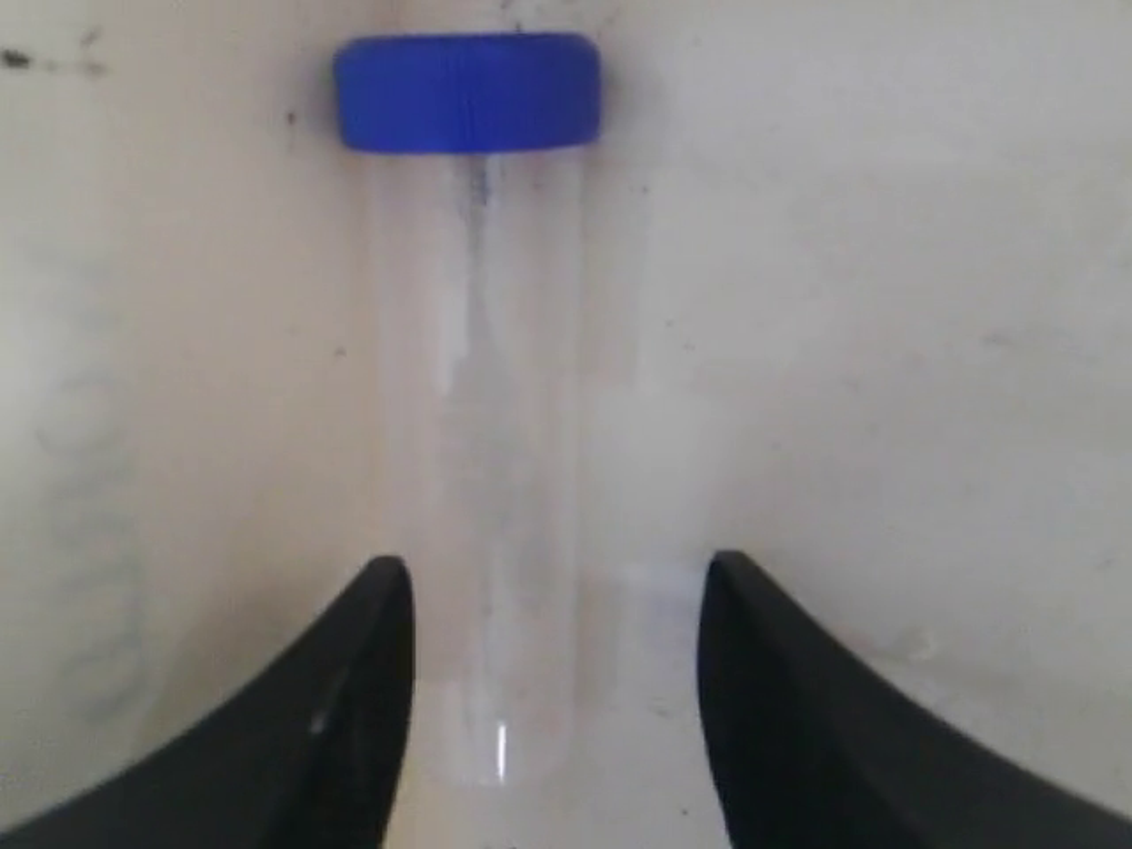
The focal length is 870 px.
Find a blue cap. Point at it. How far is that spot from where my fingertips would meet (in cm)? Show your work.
Where the fingertips would meet: at (558, 618), depth ≈ 12.0 cm
Blue cap: at (497, 92), depth ≈ 10.4 cm
Forward = object depth - fingertip depth = 10.4 - 12.0 = -1.6 cm
Right of the fingertips ≈ -0.7 cm
Down from the fingertips ≈ -6.7 cm
Total distance = sqrt(forward^2 + right^2 + down^2) = sqrt((-1.6)^2 + (-0.7)^2 + (-6.7)^2) = 6.9 cm
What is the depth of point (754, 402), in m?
0.129
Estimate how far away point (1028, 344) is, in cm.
11.5
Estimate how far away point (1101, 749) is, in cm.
12.3
